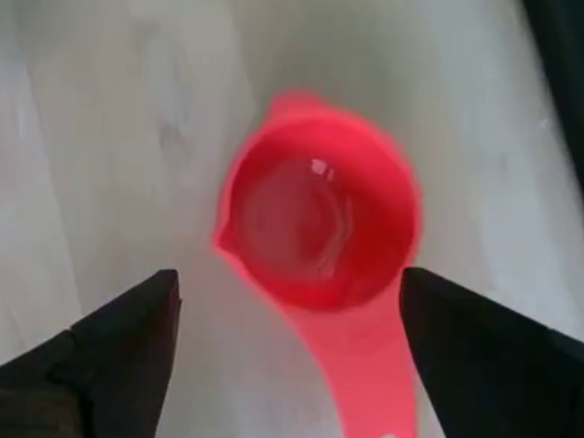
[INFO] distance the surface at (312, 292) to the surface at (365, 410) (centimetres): 5
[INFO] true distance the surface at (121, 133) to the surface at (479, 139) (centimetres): 17
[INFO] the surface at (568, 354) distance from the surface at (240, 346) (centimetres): 15
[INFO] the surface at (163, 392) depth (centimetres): 9
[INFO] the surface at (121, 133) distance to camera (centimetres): 19
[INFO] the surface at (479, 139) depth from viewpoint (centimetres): 25
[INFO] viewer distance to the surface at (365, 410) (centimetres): 18
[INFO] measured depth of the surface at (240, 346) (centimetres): 20
